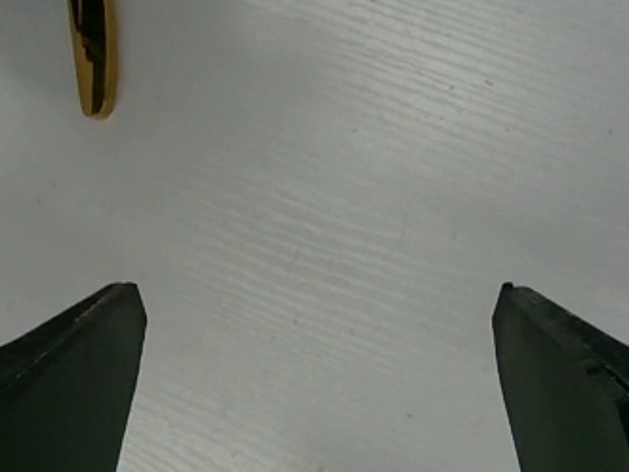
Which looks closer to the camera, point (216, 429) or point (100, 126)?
point (216, 429)

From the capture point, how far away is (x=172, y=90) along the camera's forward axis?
270 millimetres

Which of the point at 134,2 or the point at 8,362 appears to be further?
the point at 134,2

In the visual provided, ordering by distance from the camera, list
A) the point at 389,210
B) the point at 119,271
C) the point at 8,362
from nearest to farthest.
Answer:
1. the point at 8,362
2. the point at 389,210
3. the point at 119,271

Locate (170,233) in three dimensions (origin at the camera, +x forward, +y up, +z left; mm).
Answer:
(266, 1, 51)

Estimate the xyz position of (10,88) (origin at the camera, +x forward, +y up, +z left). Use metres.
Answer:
(0.289, 0.058, 0.118)

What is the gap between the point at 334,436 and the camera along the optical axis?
24.5 cm

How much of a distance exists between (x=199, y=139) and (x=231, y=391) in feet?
0.29

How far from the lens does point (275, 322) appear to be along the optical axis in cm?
25.3

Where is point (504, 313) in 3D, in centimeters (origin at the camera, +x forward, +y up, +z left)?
(14.2, -1.4, -3.6)

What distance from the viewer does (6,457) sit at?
0.09 metres

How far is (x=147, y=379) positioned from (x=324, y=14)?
141 mm

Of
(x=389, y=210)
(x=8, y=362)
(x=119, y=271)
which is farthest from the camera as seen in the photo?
(x=119, y=271)

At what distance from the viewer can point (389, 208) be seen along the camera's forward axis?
0.804 feet

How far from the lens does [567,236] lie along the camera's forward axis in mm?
230

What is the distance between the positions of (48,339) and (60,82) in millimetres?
196

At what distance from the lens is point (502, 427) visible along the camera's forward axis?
231 mm

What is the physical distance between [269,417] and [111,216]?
9.2cm

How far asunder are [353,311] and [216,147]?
0.07 meters

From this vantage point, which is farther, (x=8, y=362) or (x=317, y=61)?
(x=317, y=61)

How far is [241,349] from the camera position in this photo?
25.5cm

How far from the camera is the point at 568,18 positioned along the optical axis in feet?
0.77
